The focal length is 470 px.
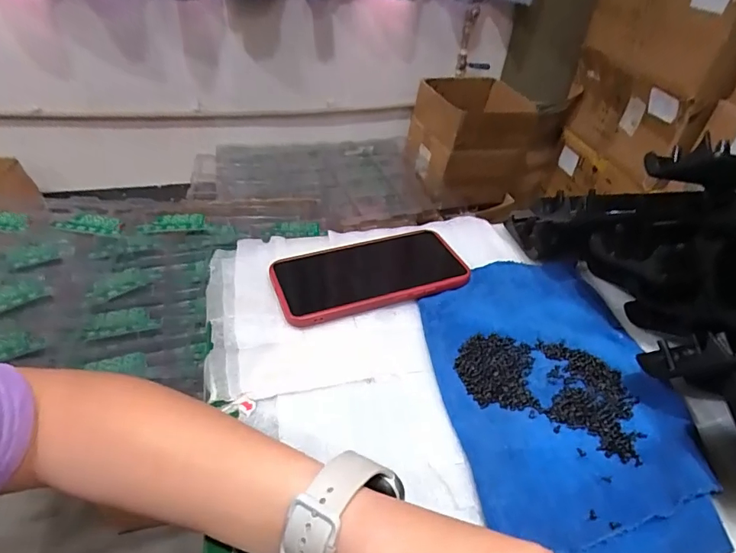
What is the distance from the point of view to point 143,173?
1601 millimetres

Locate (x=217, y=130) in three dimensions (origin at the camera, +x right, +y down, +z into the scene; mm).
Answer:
(-492, -477, 1526)

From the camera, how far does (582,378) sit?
343 mm

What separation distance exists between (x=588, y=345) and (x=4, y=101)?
1.60 meters

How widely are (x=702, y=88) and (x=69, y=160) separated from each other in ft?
5.89

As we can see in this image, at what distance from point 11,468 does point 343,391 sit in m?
0.20

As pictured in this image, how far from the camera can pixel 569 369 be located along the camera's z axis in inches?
13.72

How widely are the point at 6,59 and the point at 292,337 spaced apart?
142.3cm

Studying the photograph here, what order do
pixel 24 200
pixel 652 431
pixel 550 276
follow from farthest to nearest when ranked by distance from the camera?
pixel 24 200 > pixel 550 276 > pixel 652 431

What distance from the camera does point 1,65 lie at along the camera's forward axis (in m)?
1.25

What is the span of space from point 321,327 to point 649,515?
243 millimetres

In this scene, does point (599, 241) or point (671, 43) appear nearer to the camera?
point (599, 241)

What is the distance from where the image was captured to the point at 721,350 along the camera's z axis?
0.26 metres

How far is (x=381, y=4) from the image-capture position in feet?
4.09

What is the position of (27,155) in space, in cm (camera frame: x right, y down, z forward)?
(-103.5, -36.7, 141.4)

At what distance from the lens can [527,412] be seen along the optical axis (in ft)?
1.04

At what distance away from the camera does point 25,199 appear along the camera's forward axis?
1377 mm

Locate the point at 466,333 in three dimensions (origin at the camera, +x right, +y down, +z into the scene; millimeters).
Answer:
(77, 45, 367)

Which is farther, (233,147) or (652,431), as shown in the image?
(233,147)

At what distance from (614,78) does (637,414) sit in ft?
4.46

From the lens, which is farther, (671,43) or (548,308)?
(671,43)

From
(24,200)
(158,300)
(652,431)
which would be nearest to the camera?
(652,431)

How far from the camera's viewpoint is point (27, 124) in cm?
135.4
